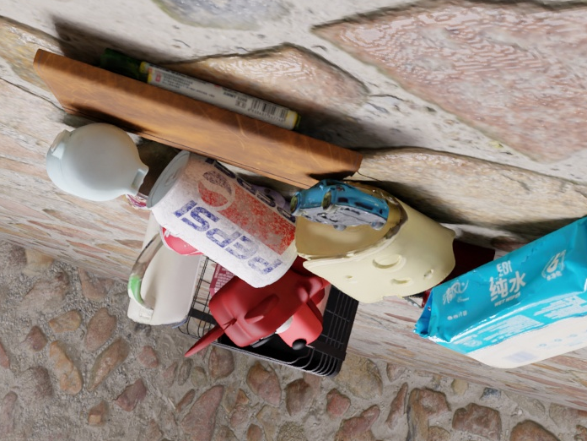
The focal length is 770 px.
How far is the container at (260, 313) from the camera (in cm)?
106.2
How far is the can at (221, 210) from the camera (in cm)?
72.5
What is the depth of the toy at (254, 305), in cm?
84.4
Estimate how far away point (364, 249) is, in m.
0.671
